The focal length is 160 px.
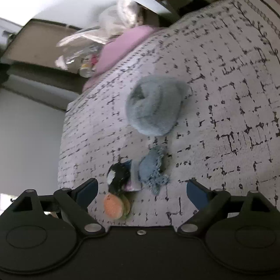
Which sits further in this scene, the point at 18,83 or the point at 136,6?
the point at 18,83

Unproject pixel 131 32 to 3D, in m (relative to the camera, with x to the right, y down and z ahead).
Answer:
(-0.026, -0.309, 0.398)

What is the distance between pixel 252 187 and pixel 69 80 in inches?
27.93

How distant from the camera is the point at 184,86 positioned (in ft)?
0.733

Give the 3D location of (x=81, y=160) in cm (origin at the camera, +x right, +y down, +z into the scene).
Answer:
(-16.2, 5.5, 42.9)

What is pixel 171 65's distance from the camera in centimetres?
26.2

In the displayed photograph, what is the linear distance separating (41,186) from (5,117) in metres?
0.687

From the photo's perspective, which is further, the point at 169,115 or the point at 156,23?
the point at 156,23

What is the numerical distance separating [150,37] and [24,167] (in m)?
1.346

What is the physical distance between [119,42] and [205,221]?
1.639 ft

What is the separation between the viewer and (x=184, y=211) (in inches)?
7.22

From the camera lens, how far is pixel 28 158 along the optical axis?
3.799 feet

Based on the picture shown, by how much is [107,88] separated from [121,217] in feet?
1.006

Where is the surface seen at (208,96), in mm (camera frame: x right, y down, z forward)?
(92, -58, 201)

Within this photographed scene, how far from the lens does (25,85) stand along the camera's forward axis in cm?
109.7

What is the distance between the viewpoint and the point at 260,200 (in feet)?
0.214

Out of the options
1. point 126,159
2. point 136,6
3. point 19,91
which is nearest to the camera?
point 126,159

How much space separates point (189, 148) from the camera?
0.204 meters

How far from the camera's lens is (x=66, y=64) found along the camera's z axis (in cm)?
57.0

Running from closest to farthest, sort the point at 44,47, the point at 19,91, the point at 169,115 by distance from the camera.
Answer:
the point at 169,115, the point at 44,47, the point at 19,91

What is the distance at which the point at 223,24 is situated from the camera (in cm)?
20.2

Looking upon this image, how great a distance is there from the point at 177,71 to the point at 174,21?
39.2cm

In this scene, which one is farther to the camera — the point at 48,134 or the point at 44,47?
the point at 48,134
